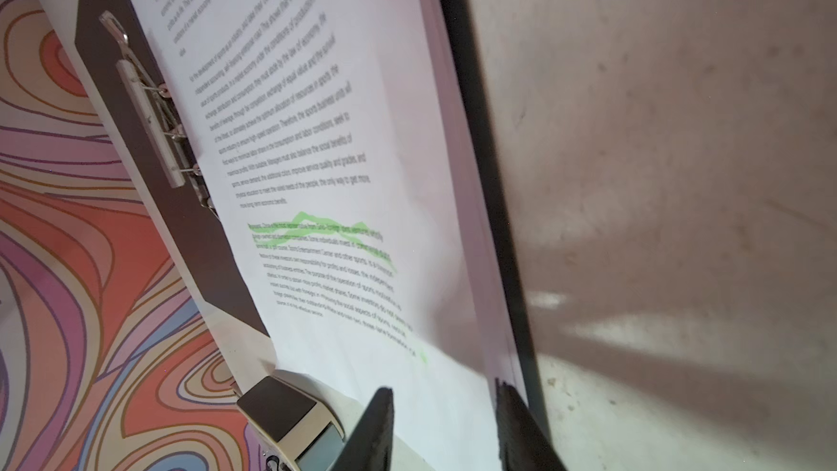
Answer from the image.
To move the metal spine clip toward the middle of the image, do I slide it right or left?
right
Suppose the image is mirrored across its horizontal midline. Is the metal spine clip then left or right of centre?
left
